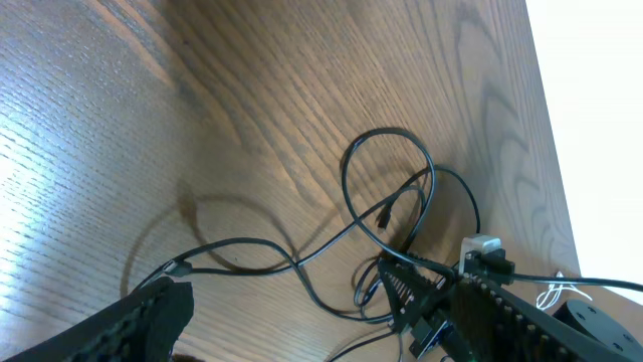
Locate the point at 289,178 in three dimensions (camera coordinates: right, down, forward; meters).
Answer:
(-0.030, -0.003, 0.292)

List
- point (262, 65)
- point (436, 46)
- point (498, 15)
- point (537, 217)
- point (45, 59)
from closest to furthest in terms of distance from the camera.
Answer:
point (45, 59) → point (262, 65) → point (436, 46) → point (498, 15) → point (537, 217)

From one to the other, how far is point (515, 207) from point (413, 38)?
396 millimetres

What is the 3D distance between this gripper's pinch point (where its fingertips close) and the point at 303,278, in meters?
0.257

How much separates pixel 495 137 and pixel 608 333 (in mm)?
268

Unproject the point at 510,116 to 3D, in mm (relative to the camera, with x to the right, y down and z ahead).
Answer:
(262, -92, 455)

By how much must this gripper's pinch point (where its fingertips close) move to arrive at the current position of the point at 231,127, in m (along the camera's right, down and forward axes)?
(-0.069, -0.075, 0.153)

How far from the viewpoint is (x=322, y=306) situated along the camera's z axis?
0.376m

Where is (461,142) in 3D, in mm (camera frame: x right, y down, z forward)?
(175, -50, 413)

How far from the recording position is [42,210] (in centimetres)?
20.2

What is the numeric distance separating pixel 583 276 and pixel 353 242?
0.980 m

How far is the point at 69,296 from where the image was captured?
22.7cm

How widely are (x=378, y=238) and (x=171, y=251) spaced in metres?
0.225

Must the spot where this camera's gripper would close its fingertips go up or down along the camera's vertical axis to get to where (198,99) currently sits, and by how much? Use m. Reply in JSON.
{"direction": "up", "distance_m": 0.092}

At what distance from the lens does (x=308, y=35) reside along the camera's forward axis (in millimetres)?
256

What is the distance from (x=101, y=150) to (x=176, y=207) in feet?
0.208

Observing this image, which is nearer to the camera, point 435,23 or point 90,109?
point 90,109

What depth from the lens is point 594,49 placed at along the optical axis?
384 millimetres

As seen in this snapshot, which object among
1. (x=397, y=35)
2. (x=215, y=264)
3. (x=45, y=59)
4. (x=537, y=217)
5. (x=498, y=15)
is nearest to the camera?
(x=45, y=59)

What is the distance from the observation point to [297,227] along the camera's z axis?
0.317m

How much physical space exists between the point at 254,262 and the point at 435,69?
26.9cm

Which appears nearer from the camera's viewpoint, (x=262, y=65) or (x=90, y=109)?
(x=90, y=109)

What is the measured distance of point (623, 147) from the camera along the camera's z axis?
0.476m

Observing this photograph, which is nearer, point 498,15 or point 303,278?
point 303,278

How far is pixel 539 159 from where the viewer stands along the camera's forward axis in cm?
55.0

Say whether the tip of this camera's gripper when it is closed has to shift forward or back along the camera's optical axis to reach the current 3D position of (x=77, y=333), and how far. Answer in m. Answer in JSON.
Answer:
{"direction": "back", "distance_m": 0.034}

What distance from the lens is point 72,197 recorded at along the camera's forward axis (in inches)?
8.19
